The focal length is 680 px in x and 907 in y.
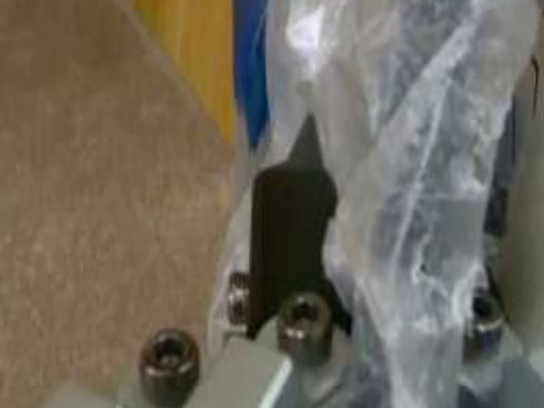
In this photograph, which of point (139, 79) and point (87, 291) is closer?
point (87, 291)

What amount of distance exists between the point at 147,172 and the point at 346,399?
1.736ft

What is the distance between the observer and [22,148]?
0.59m

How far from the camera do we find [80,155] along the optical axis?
23.57 inches

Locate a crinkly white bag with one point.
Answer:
[407,71]

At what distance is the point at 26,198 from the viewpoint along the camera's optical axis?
56.6 cm

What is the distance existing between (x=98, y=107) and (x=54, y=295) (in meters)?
0.16

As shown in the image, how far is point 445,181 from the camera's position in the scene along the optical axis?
94 mm

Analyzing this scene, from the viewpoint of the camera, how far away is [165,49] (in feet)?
2.21

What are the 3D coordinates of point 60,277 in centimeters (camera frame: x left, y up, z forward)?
(16.8, -4.3, 53.7)

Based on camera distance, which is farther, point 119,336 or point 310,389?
point 119,336

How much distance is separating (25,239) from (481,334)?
50.4 cm

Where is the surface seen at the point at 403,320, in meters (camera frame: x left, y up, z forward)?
(-0.018, -0.012, 0.092)

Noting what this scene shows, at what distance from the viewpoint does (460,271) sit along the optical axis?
0.09m

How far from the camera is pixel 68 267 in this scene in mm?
542

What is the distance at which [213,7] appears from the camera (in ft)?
1.95

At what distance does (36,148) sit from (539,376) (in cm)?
56.3
